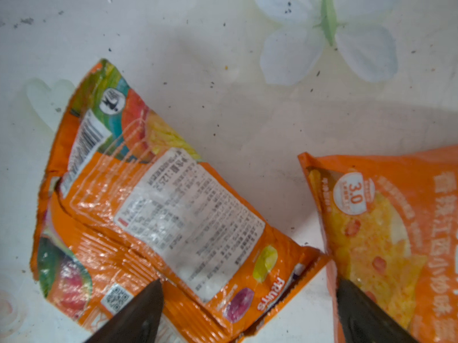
Query: If the image were flipped horizontally, which would be further left, the fruit-printed orange packet @ (x=141, y=216) or the lettered orange packet @ (x=426, y=217)?
Options: the lettered orange packet | the fruit-printed orange packet
Result: the lettered orange packet
Query: For 'the gripper does not have the lettered orange packet @ (x=426, y=217) on its ___ side' to be accurate in the camera view, which word goes in the blank, right or left?
Options: right | left
Result: left
